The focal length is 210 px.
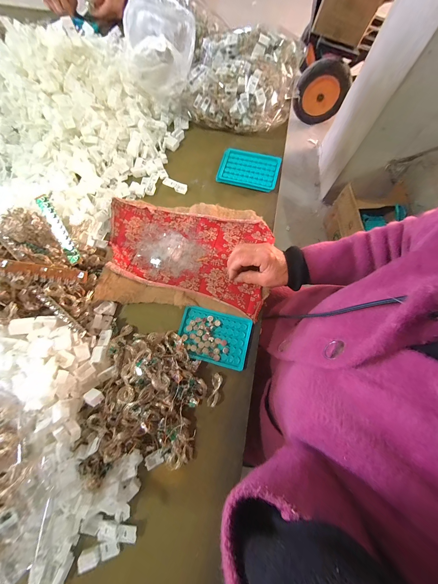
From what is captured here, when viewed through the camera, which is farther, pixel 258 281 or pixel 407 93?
pixel 407 93

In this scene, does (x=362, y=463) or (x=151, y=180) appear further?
(x=151, y=180)

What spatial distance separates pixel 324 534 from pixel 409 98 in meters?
1.30

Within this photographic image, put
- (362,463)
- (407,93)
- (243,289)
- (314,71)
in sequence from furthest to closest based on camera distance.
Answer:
(314,71) > (407,93) > (243,289) > (362,463)

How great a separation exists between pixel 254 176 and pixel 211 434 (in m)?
0.54

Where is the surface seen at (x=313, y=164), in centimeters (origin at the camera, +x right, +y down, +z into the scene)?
(62.6, -84.2, 140.6)

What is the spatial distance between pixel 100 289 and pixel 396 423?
0.45 metres

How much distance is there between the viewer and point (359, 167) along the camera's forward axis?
1108mm

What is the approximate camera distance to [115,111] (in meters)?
0.48

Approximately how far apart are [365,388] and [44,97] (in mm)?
765

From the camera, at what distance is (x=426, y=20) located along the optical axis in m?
0.64

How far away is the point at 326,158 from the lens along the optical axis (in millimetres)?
1163

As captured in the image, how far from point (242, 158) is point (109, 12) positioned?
685 mm

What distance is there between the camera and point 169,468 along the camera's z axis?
0.33 meters

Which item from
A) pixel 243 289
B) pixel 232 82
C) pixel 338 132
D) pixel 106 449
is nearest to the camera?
pixel 106 449

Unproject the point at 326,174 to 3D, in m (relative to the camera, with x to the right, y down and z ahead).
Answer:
(0.613, -0.671, 1.213)

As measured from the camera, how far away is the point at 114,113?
1.582 ft

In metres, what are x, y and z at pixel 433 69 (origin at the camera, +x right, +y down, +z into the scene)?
(0.721, -0.750, 0.715)

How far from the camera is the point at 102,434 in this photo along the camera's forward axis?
11.75 inches

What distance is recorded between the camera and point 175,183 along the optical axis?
49.6 cm

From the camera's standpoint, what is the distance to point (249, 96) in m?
0.48

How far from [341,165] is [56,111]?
1242 mm

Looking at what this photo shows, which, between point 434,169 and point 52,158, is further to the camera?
point 434,169
